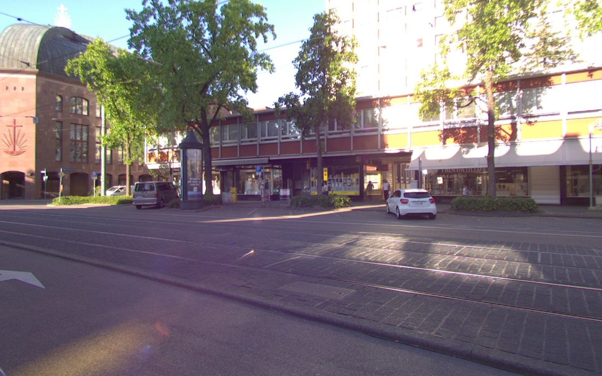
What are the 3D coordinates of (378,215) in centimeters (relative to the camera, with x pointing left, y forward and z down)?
(-416, 2079, 145)

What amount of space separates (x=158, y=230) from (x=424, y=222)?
11242 mm

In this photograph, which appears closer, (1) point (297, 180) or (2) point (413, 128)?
(2) point (413, 128)

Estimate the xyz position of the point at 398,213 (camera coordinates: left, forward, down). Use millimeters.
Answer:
(-4761, 18811, 1195)

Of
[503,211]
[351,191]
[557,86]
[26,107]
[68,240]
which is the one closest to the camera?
[68,240]

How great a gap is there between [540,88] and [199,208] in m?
22.6

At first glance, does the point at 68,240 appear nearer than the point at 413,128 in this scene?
Yes

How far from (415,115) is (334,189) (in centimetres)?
905

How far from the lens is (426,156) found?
26.5 metres

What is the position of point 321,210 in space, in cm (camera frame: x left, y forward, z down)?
(-125, 2393, 137)

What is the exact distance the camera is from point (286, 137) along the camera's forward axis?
3270cm

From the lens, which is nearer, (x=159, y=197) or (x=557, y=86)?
(x=557, y=86)

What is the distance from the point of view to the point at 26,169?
156 feet

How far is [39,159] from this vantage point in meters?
48.4

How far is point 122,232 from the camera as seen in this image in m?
11.6

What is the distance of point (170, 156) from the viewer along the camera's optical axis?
39692 millimetres

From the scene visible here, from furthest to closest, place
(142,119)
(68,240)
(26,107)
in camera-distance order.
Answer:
1. (26,107)
2. (142,119)
3. (68,240)

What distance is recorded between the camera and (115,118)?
38.7 metres

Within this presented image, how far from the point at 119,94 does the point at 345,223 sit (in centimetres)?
2616

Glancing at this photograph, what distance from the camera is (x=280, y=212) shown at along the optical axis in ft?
78.1

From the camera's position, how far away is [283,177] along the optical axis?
37511 millimetres

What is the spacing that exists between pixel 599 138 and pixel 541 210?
5828 millimetres

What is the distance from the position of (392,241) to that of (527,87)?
770 inches
